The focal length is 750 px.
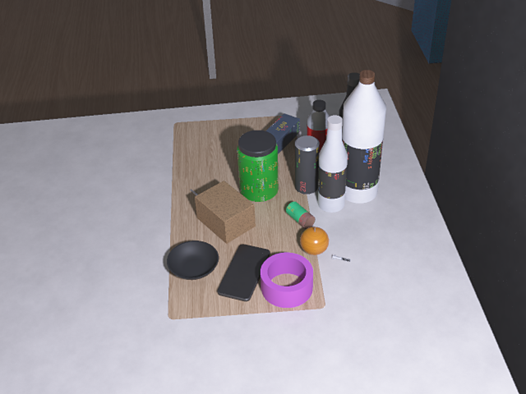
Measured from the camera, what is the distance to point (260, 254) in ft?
5.10

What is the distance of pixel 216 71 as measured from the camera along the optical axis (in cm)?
365.1

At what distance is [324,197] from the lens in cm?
163.2

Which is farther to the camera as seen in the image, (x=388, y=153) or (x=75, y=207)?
(x=388, y=153)

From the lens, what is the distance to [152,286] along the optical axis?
150.9 cm

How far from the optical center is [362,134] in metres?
1.54

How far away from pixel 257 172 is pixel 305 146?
0.12 metres

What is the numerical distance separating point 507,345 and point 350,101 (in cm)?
68.7

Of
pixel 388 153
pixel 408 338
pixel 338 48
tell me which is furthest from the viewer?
pixel 338 48

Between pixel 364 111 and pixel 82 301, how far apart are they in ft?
2.23

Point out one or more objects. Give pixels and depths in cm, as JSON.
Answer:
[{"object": "box", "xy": [225, 212], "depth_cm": 156.7}, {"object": "bottle", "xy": [332, 168], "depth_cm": 156.9}]

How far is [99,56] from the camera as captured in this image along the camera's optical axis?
3783 millimetres

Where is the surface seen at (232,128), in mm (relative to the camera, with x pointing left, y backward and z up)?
(78, -1891, 173)

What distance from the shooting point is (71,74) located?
366.6 centimetres

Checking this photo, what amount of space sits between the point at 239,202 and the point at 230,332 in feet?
0.98

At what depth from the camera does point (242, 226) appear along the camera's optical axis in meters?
1.60

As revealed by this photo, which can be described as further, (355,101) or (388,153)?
(388,153)

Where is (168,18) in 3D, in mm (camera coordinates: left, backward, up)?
(509, -4051, 967)
